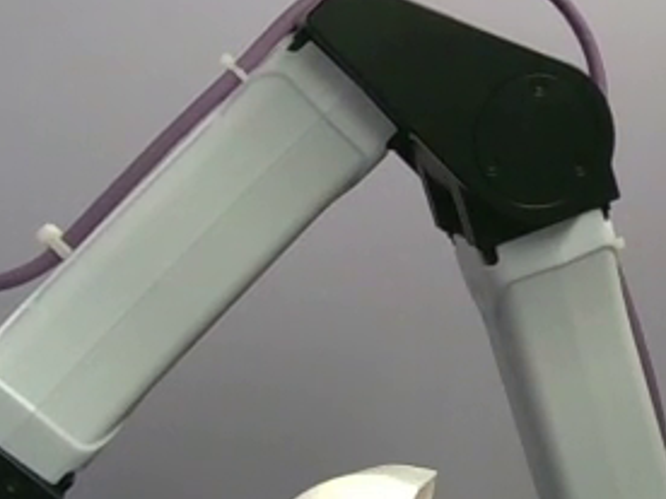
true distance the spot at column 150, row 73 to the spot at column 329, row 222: 181 mm
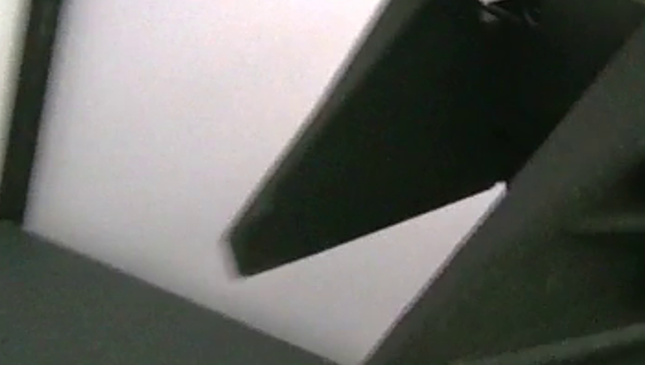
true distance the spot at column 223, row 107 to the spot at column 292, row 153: 682 mm
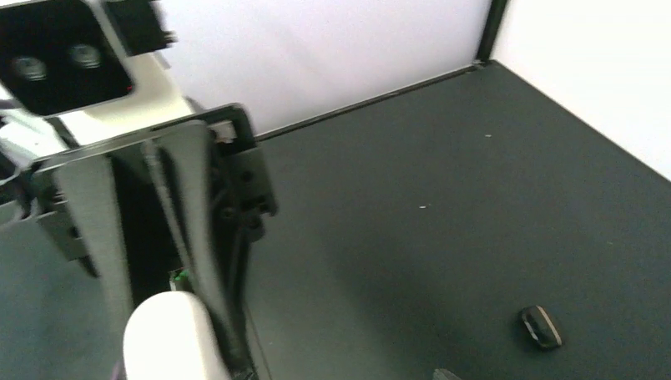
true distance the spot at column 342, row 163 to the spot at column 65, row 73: 543 mm
